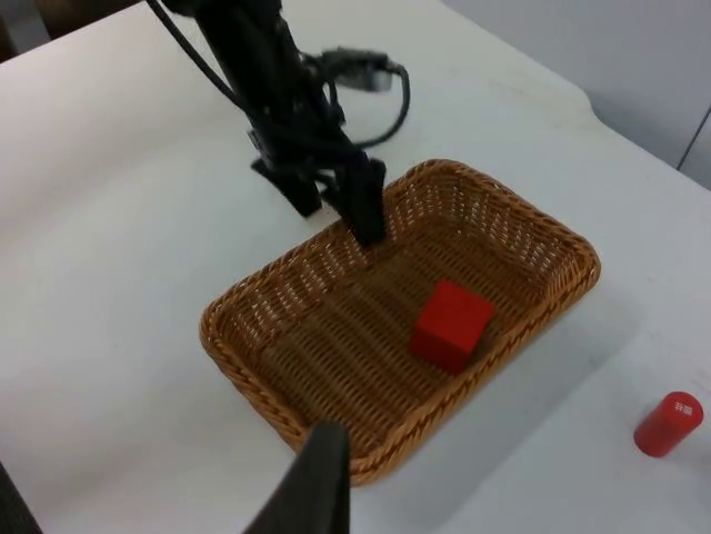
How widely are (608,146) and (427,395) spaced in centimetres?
38.4

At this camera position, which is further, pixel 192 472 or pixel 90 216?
pixel 90 216

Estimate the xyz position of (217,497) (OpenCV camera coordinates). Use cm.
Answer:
(-10.1, 15.7, 50.5)

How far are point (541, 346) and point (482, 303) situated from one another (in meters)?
0.091

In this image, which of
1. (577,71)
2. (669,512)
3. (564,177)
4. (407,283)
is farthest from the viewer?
(577,71)

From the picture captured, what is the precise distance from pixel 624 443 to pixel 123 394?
0.402 metres

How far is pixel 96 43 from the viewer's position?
83.4 centimetres

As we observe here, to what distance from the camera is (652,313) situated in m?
0.615

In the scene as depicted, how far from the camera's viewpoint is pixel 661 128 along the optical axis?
2.465ft

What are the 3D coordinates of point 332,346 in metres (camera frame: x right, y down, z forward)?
(-0.018, 0.051, 0.572)

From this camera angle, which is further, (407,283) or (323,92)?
(407,283)

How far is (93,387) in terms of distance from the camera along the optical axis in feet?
1.825

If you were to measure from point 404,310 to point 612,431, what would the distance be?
0.193 meters

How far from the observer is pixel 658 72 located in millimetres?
720

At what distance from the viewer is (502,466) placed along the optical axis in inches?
20.66

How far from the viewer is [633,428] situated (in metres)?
0.547

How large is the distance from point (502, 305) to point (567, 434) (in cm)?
12.3

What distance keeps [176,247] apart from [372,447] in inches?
10.83

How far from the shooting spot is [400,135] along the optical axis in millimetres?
752

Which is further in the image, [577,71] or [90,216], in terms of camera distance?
[577,71]

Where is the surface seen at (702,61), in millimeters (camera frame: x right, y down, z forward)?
(343, -222, 673)

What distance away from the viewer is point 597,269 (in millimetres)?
560

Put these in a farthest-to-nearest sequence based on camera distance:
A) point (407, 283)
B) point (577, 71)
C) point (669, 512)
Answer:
point (577, 71), point (407, 283), point (669, 512)
